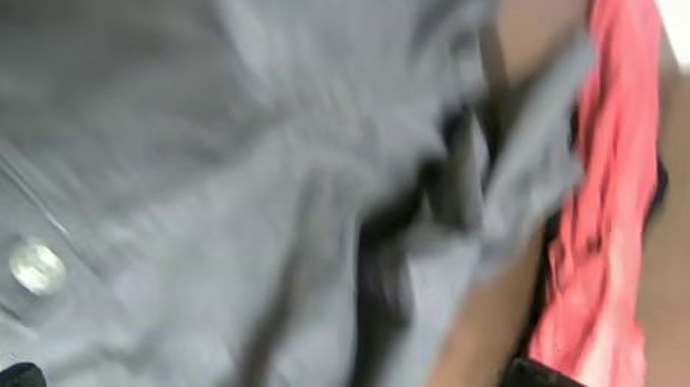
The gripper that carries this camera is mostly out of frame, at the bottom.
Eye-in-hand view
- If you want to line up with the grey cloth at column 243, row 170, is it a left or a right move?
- Left.
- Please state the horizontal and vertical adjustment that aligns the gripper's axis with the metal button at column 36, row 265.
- 9.3 centimeters to the left / 2.9 centimeters down.
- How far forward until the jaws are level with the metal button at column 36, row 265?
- Approx. 9.0 centimeters.
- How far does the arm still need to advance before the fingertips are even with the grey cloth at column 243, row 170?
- Approx. 16.5 centimeters.
